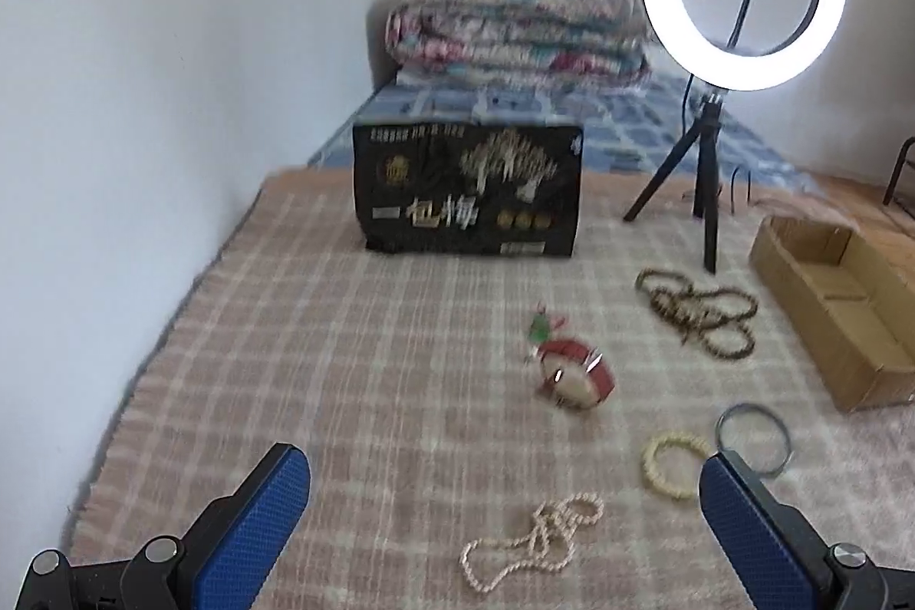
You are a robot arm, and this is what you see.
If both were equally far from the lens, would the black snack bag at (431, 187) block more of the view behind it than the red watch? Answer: yes
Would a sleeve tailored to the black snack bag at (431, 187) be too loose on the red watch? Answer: yes
